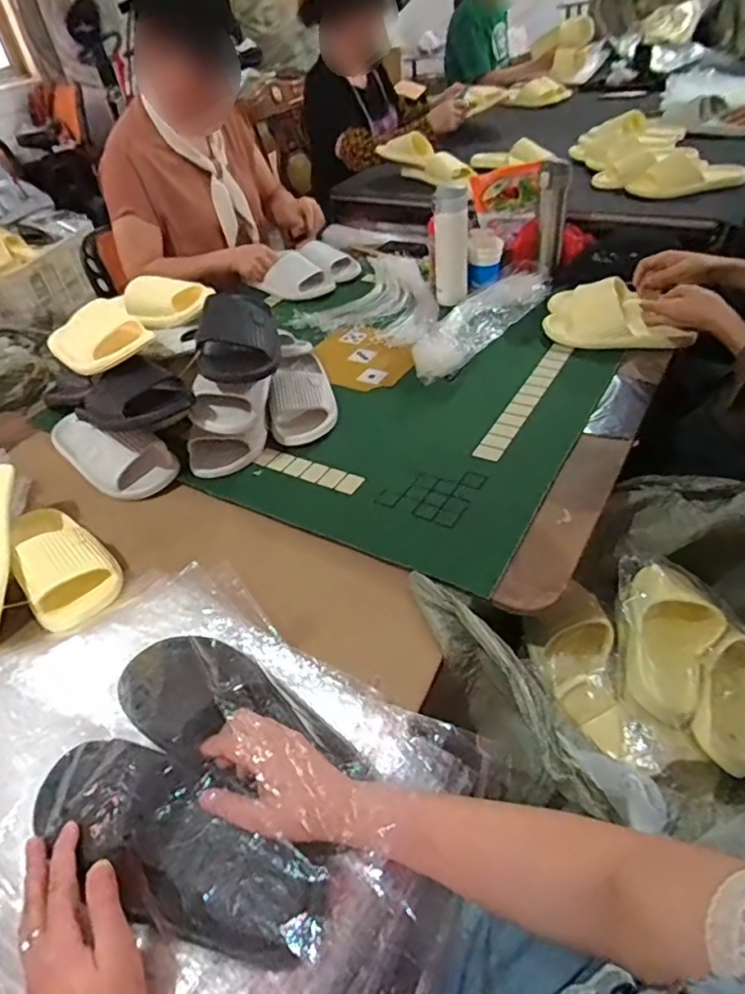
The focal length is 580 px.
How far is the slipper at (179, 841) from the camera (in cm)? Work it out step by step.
Edge pixels: (51, 769), (314, 956)
Real span across the line of sight ≈ 25.2 cm
Span in the image = √((314 - 51)² + (956 - 769)²) = 323 px
Depth = focal length × real span / span in the image = 580 × 25.2 / 323 = 45.3 cm
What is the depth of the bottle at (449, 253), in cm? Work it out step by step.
Edge pixels: (451, 184), (450, 308)
Real span across the line of sight ≈ 24.9 cm
Span in the image = √((451 - 450)² + (308 - 184)²) = 124 px
Depth = focal length × real span / span in the image = 580 × 24.9 / 124 = 116.5 cm
